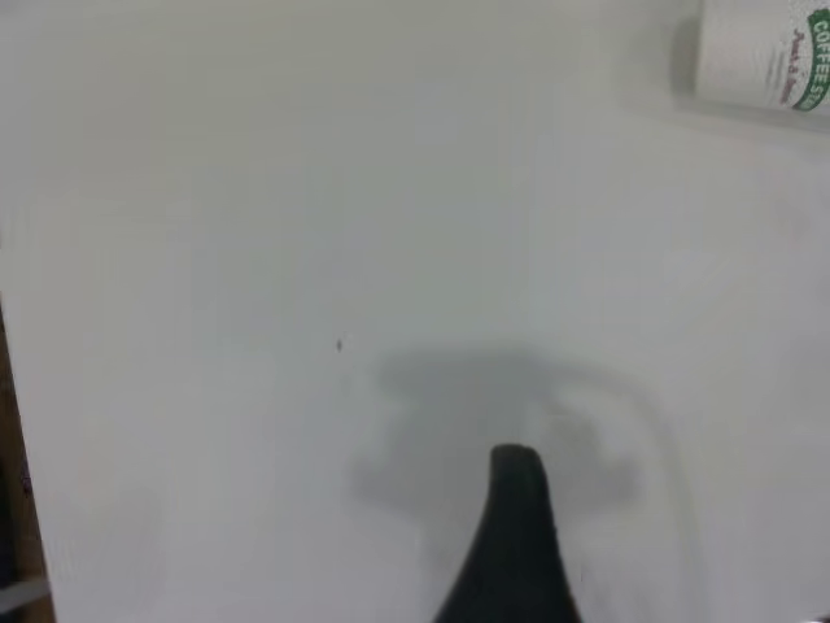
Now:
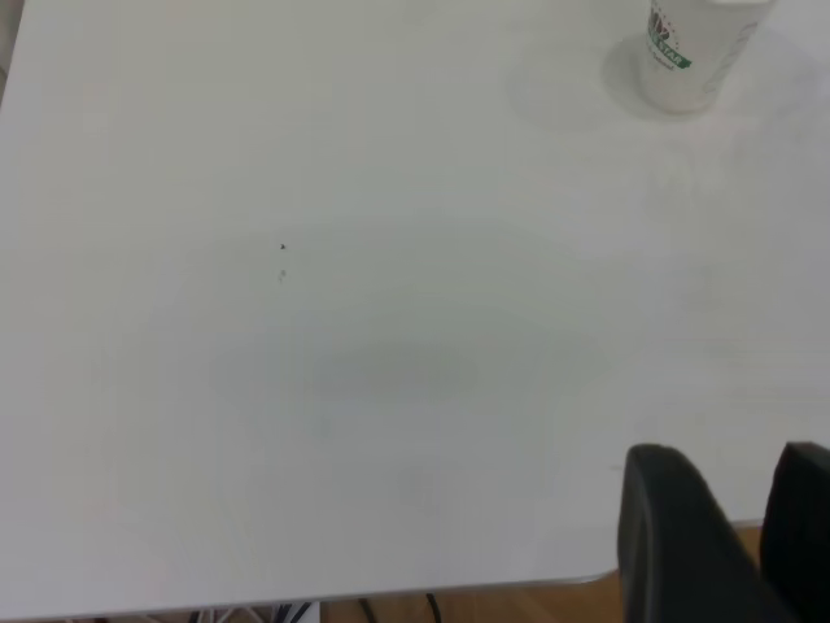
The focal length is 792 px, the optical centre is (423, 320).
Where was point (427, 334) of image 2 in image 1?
[514, 431]
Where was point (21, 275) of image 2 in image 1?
[83, 425]
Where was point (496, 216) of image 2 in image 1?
[569, 269]
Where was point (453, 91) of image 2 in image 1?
[491, 99]
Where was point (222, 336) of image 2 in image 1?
[301, 464]
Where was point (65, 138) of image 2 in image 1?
[72, 249]
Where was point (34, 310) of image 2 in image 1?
[108, 463]
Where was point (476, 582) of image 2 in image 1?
out of view
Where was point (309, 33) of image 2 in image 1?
[301, 45]
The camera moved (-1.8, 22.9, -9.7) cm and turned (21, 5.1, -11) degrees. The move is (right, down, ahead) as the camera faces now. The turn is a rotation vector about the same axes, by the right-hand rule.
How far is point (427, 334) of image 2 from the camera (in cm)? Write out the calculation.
In image 1: (514, 431)
Lens distortion: small
With the camera's turn undone = (514, 431) rotated by (-21, -5.1, 11) degrees = (394, 767)
Shift in y = 767 - 334 = 433 px
Pixels from centre = 767 - 320 = 447 px
Depth = (focal length * move down - pixels from centre * move ahead) / shift = (792 * 22.9 - 447 * (-9.7)) / 433 = (18136.8 - (-4335.9)) / 433 = 22472.7 / 433 = 51.9 cm
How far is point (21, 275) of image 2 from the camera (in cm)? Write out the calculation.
In image 1: (83, 425)
Lens distortion: small
With the camera's turn undone = (83, 425) rotated by (-21, -5.1, 11) degrees = (-96, 672)
Shift in y = 672 - 275 = 397 px
Pixels from centre = 672 - 320 = 352 px
Depth = (focal length * move down - pixels from centre * move ahead) / shift = (792 * 22.9 - 352 * (-9.7)) / 397 = (18136.8 - (-3414.4)) / 397 = 21551.2 / 397 = 54.3 cm
